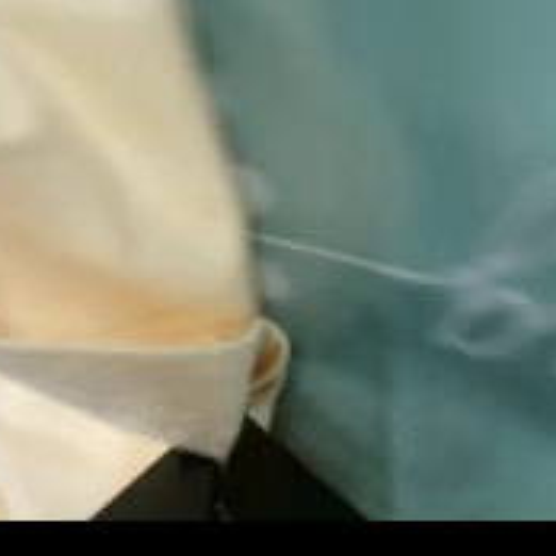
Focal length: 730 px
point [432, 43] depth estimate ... 4.8 inches
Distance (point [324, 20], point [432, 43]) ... 0.8 inches
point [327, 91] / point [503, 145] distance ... 1.3 inches
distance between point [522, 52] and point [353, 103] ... 1.2 inches
